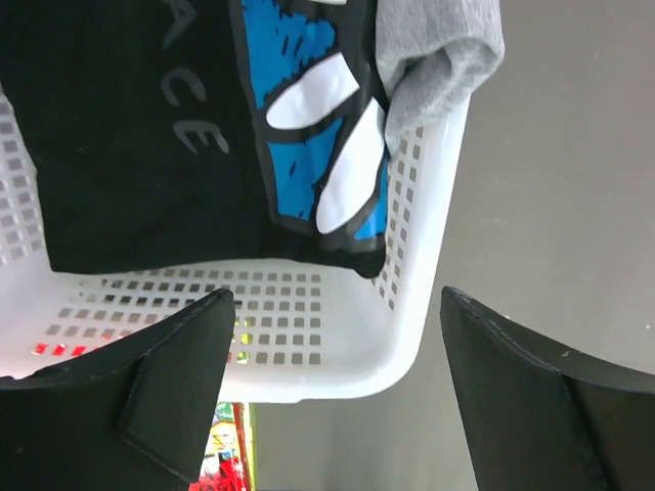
[INFO] the grey shirt at (440, 51) → the white basket at (430, 205) length (centimetres): 6.4
[INFO] the grey shirt at (440, 51) vs the white basket at (430, 205) nearer: grey shirt
[INFO] distance from camera to the black shirt at (123, 174) (centimetres): 23.2
[INFO] camera depth of the surface at (479, 331) (centimetres): 10.7
[INFO] d(the surface at (479, 331), the surface at (7, 246)) (centimetres): 26.7
